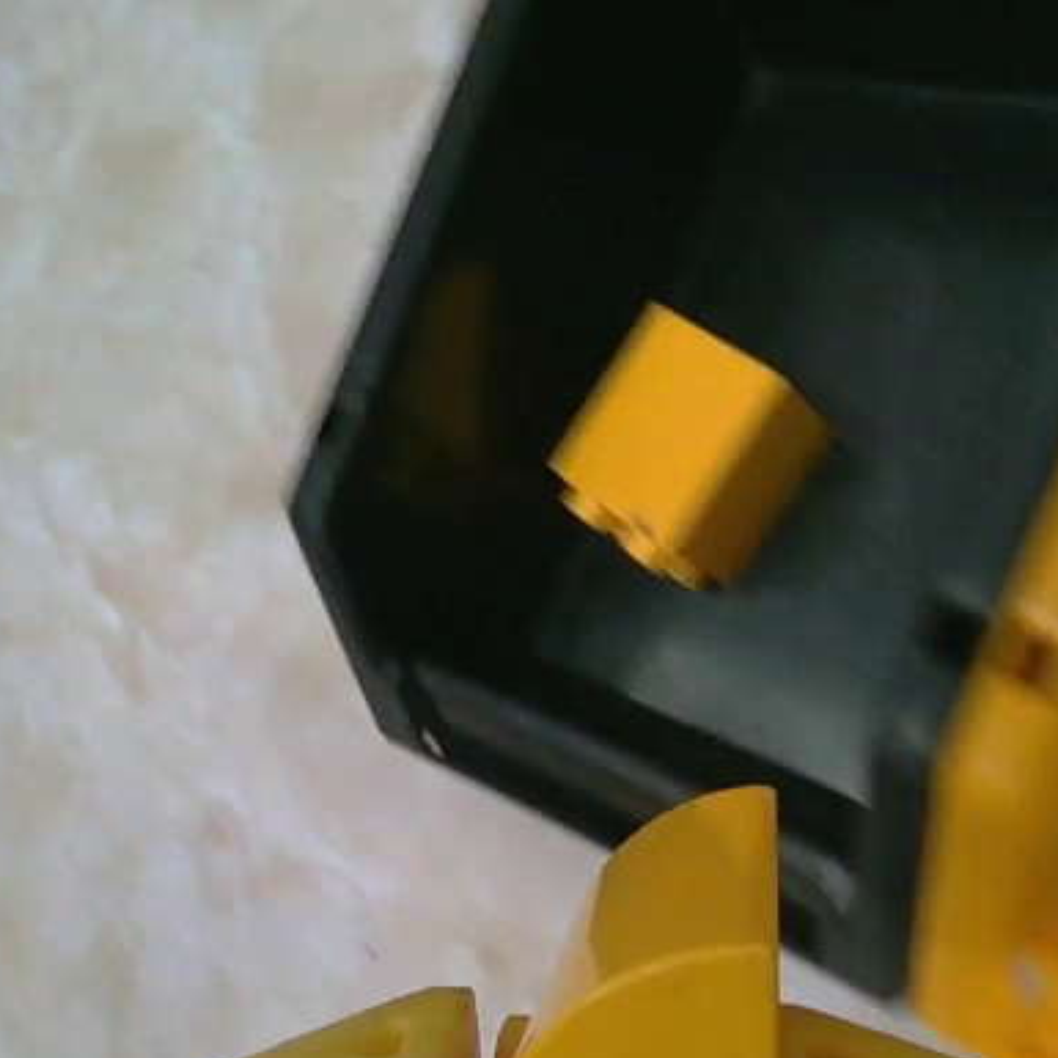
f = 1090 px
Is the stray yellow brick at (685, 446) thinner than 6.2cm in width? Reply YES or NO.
YES.
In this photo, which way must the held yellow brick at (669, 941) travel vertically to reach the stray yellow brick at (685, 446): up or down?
Up.
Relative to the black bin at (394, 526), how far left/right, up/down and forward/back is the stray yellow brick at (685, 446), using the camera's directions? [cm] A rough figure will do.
5cm right / 2cm up / 0cm forward.
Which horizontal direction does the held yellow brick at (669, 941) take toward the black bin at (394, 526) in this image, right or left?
Left.
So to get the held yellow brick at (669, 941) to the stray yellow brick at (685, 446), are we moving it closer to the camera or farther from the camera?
Farther.
